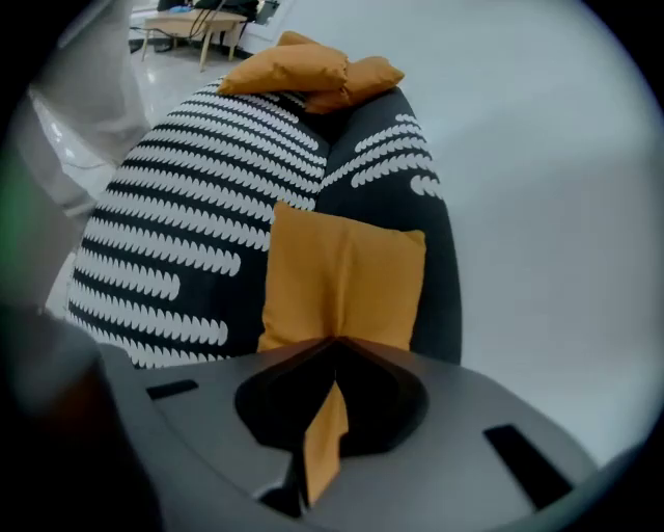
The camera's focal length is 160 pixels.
- Tell me if the spot at pixel (x=419, y=140) is nearer to the camera than 10 centimetres.
a: No
b: Yes
- a
- distance from camera to the spot at pixel (x=326, y=180)?
a: 43.3 centimetres
b: 81.0 centimetres
- a
- How far is the spot at pixel (x=374, y=159) from me, looking through this camera?
a: 31.5 centimetres
b: 59.1 centimetres
- a
- Which lies at the greater depth: the spot at pixel (x=374, y=141) or the spot at pixel (x=380, y=204)?
a: the spot at pixel (x=380, y=204)
b: the spot at pixel (x=374, y=141)
- b
- How much distance separates the camera from the spot at pixel (x=243, y=215)?
a: 30.5 centimetres
b: 21.3 centimetres
c: 43.6 centimetres
d: 14.9 centimetres
- a
- At what distance from the camera does the spot at pixel (x=340, y=147) appear?
a: 44.6 centimetres
b: 79.6 centimetres
- a
- Now find how far the spot at pixel (x=340, y=147) is from the spot at pixel (x=380, y=204).
a: 32.9 centimetres
b: 63.9 centimetres
- a
- Judging from the image, how far is the spot at pixel (x=374, y=141) from the spot at pixel (x=419, y=140)?
a: 11.3 centimetres
b: 23.2 centimetres
- a
